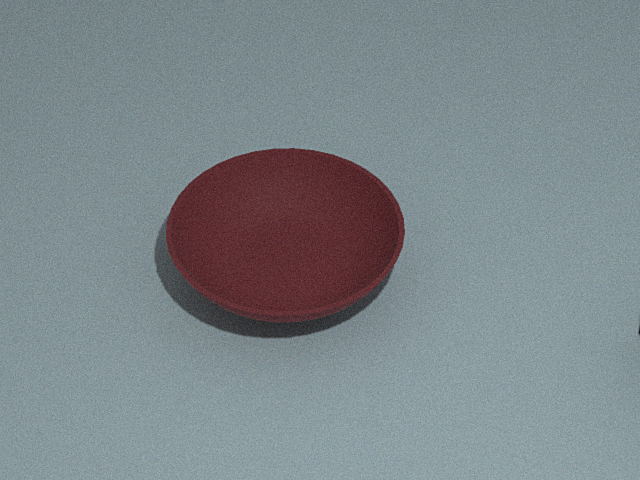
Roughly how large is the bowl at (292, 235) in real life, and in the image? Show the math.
Physical size ≈ 12.7 cm
Edge pixels: (166, 235), (404, 235)
Size in the image = 404 - 166 = 238 px
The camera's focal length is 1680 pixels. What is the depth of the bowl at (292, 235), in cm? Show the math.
Depth = focal length * physical size / size in the image = 1680 * 12.7 / 238 = 89.6 cm
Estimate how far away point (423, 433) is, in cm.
84.0
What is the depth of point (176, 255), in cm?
88.4
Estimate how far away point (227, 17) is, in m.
1.08
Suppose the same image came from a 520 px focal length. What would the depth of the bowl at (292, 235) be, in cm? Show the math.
Depth = focal length * physical size / size in the image = 520 * 12.7 / 238 = 27.7 cm
